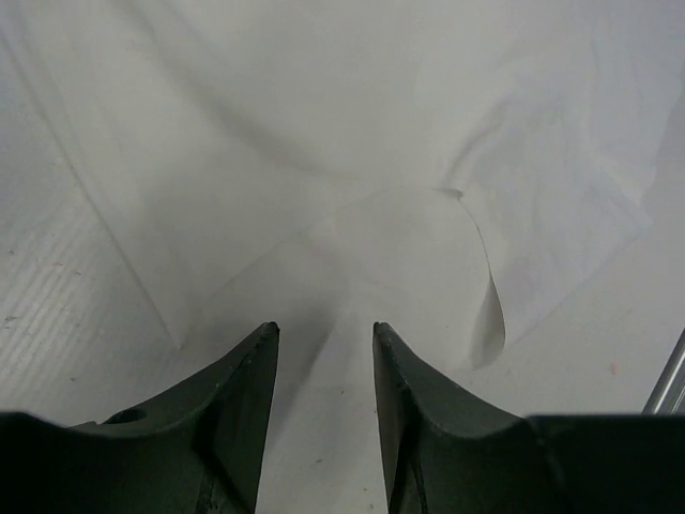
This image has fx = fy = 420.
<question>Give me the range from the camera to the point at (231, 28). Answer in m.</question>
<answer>0.137 m</answer>
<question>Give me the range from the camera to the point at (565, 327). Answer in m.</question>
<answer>0.223 m</answer>
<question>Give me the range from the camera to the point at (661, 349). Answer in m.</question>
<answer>0.263 m</answer>
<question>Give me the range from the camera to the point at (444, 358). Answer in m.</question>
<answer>0.193 m</answer>
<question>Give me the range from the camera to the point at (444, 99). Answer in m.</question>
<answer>0.171 m</answer>
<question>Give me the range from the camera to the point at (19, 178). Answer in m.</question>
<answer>0.122 m</answer>
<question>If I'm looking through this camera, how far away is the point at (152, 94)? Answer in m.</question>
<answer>0.132 m</answer>
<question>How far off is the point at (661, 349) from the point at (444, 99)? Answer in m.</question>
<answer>0.221 m</answer>
